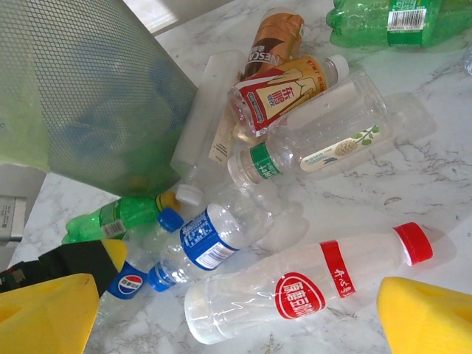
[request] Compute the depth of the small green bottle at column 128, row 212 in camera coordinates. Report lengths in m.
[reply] 0.367 m
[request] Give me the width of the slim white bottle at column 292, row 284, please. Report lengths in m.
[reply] 0.051 m
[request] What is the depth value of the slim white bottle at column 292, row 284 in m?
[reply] 0.224 m
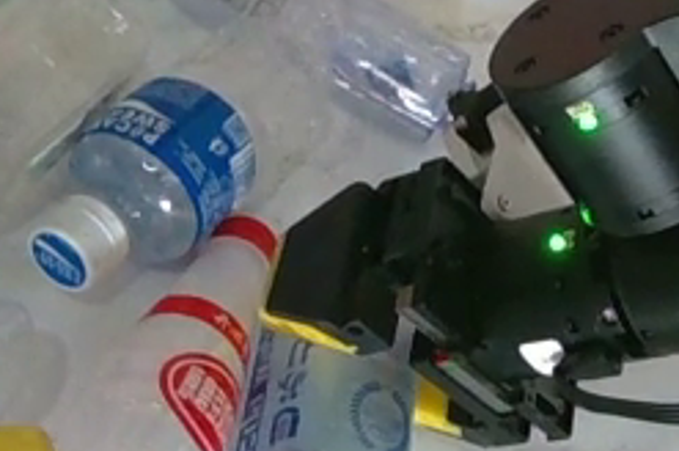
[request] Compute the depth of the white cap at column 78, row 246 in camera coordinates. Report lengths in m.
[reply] 0.385 m
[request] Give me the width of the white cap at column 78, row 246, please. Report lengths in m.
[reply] 0.035 m
